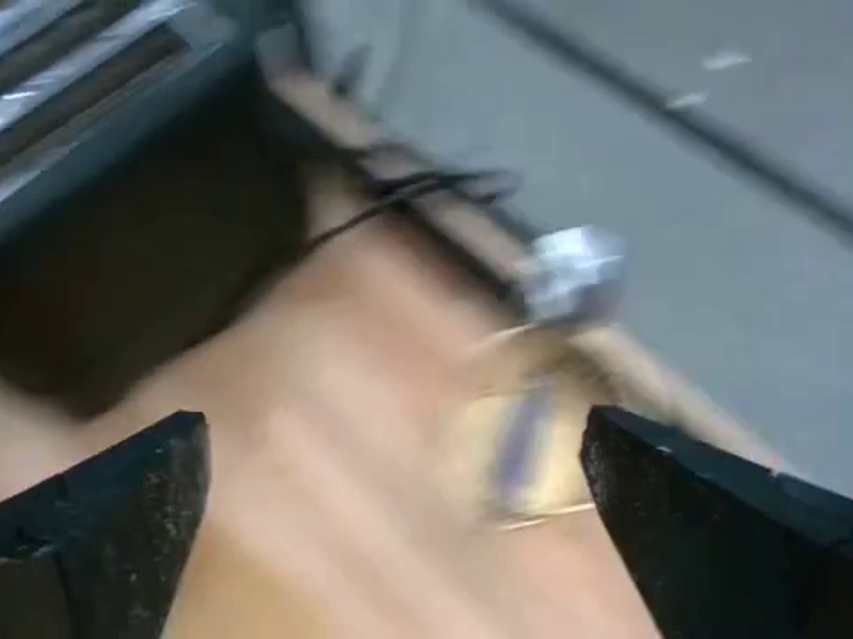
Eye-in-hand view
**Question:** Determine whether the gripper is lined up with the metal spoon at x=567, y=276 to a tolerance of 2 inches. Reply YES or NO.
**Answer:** NO

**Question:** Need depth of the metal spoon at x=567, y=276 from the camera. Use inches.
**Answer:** 9.2 inches

